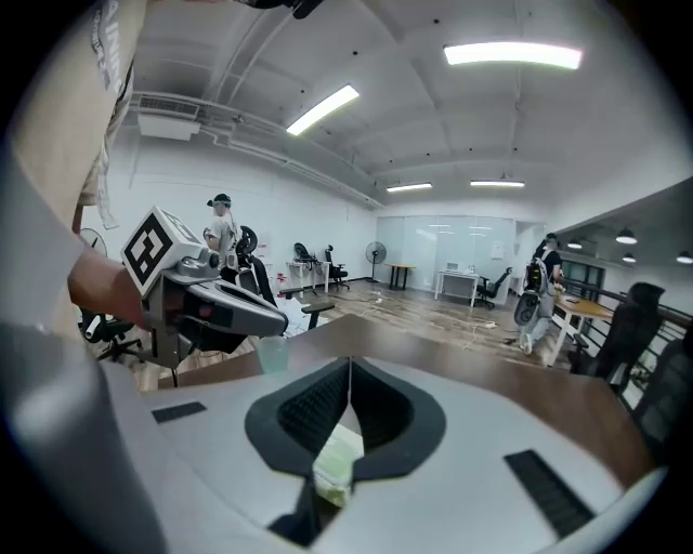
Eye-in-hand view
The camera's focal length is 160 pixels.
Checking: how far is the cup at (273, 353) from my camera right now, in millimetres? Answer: 339
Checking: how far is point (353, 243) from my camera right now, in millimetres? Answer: 5237
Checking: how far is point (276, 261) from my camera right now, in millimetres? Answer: 3350
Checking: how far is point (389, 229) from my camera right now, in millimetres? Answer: 5517
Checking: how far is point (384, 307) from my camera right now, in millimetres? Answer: 3178
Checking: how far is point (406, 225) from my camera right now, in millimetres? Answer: 5100
